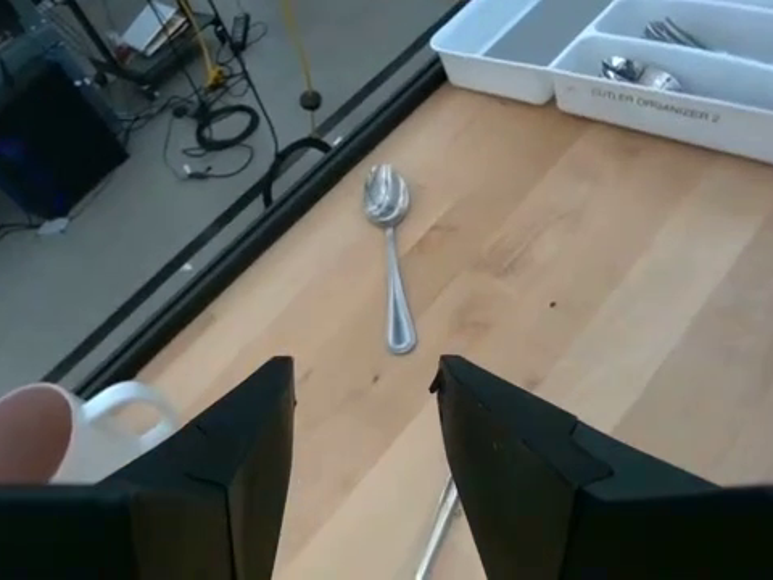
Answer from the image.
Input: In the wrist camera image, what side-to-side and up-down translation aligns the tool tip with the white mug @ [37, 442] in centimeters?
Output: left 19.8 cm, down 15.8 cm
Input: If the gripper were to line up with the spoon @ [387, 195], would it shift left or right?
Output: right
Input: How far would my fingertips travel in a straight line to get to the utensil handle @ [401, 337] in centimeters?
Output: 26.6 cm
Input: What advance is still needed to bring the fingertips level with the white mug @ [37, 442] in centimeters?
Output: 19.8 cm
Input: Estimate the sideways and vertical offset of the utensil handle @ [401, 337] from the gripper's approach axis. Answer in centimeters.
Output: right 5.0 cm, down 9.9 cm
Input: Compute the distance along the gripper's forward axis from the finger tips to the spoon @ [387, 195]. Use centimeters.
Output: 34.4 cm
